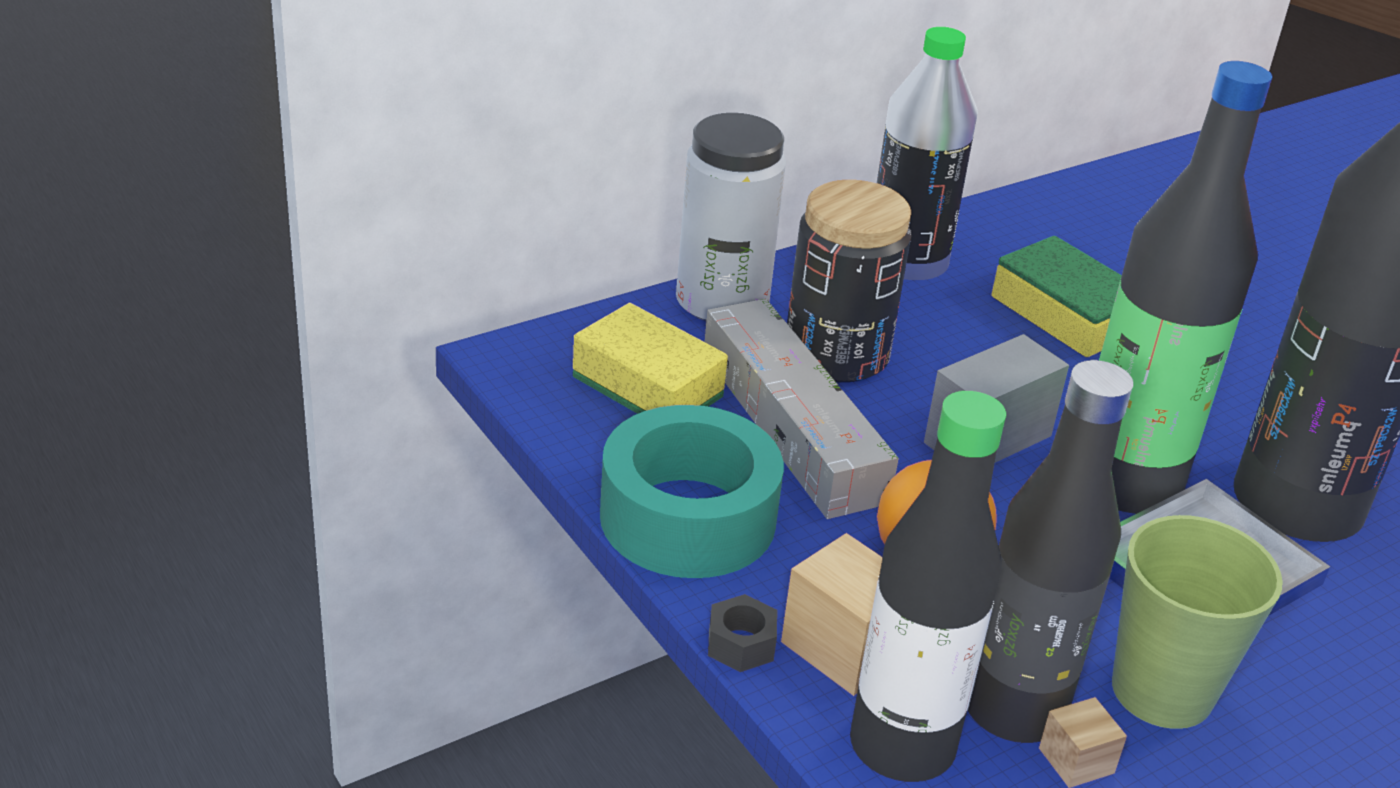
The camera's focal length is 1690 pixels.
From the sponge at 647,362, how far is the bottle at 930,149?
Looks like 0.29m.
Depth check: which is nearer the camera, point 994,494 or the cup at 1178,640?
Should be the cup at 1178,640.
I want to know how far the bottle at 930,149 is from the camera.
The camera is 1.26m from the bottle at 930,149.
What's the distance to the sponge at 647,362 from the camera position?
The depth is 1.15m.
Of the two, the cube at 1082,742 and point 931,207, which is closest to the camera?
Should be the cube at 1082,742.
